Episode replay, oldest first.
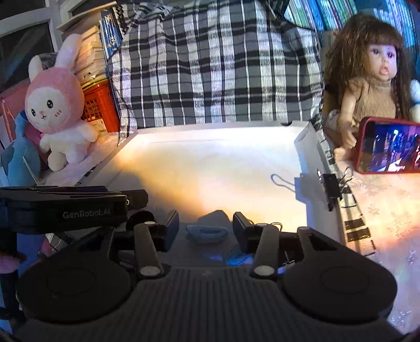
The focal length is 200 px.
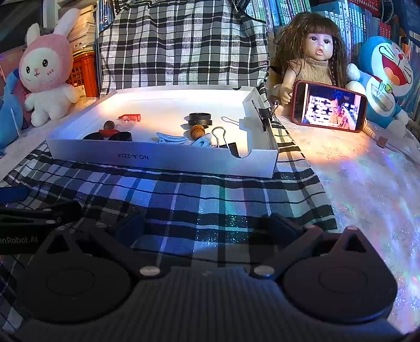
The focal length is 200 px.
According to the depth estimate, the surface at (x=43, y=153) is 0.237 m from the camera.
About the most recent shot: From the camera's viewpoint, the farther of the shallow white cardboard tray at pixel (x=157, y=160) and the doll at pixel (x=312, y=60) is the doll.
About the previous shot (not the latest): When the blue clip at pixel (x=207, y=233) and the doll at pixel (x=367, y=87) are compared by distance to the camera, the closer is the blue clip.
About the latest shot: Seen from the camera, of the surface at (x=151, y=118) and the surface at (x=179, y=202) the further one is the surface at (x=151, y=118).
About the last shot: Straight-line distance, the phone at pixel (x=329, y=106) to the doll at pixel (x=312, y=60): 0.108 m.
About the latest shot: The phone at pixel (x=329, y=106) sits 0.294 m from the camera.
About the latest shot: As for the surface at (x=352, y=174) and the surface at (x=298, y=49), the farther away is the surface at (x=298, y=49).
